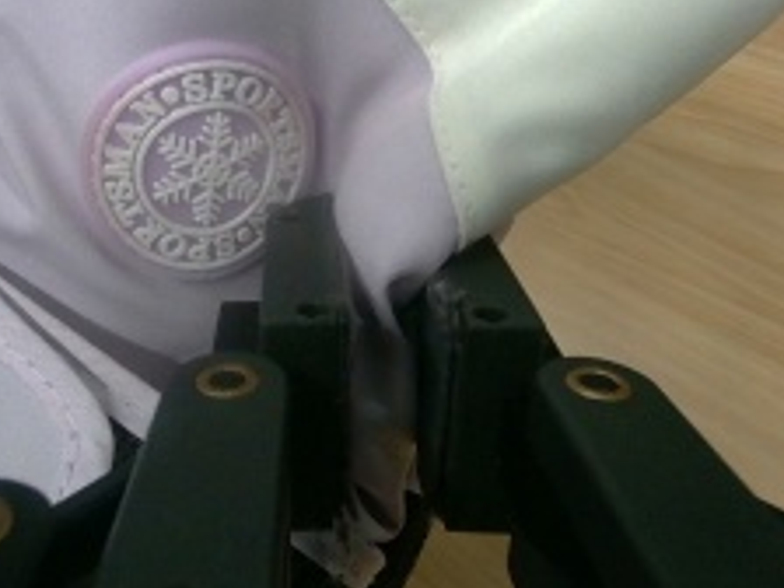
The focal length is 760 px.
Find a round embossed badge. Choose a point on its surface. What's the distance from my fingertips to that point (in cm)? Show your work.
Where the fingertips would meet: at (352, 274), depth ~ 11.2 cm
Round embossed badge: at (204, 134), depth ~ 8.4 cm
Forward = object depth - fingertip depth = 8.4 - 11.2 = -2.8 cm
Right of the fingertips ~ -1.8 cm
Down from the fingertips ~ -1.7 cm
Distance = sqrt(forward**2 + right**2 + down**2) = sqrt((-2.8)**2 + (-1.8)**2 + (-1.7)**2) = 3.7 cm
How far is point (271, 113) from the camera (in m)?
0.085
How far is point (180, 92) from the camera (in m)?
0.081
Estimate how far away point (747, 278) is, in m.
0.287
